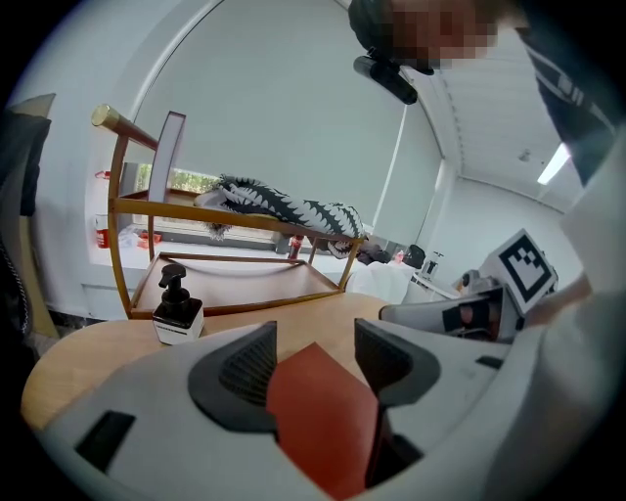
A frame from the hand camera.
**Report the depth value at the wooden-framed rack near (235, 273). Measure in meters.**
~0.517 meters

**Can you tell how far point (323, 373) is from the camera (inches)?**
~7.8 inches

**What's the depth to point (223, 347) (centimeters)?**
~5.3 centimeters

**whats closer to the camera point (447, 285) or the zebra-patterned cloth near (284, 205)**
The zebra-patterned cloth near (284, 205)

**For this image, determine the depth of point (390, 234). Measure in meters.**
~1.648 meters

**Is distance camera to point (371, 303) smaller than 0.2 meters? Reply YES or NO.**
NO

